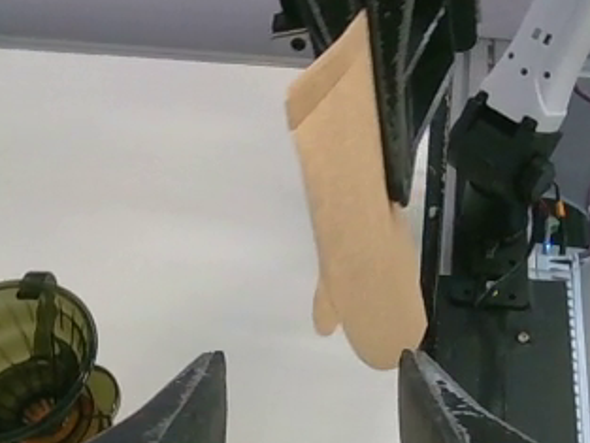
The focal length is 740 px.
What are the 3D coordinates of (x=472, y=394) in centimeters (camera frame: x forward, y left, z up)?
(59.8, -14.8, -14.4)

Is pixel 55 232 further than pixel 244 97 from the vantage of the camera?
No

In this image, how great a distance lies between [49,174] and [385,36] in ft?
2.100

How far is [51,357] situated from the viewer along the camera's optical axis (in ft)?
1.489

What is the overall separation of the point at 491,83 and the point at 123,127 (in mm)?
427

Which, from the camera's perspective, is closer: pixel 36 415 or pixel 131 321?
pixel 36 415

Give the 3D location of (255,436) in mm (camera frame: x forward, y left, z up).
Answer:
(583, 32, -173)

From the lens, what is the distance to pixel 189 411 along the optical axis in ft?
0.359

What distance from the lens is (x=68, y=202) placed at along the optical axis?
76.7 centimetres

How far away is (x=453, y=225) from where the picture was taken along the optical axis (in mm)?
723

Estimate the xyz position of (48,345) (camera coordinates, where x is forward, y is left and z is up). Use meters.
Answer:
(0.452, 0.151, -0.077)

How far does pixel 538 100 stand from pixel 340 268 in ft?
1.481

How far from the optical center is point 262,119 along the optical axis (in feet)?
2.768

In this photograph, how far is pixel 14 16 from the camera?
101.3 cm

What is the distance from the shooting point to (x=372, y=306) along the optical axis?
0.198m

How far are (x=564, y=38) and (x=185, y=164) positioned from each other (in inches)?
16.01

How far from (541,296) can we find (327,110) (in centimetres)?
54.1

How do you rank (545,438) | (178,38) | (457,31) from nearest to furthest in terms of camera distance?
(457,31) → (545,438) → (178,38)

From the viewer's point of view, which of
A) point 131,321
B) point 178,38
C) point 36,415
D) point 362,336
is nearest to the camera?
point 362,336

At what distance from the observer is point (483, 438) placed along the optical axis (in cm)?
9.7

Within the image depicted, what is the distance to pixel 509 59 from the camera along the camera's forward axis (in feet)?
1.938

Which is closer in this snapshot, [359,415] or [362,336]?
[362,336]

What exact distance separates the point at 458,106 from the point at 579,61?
0.275 meters
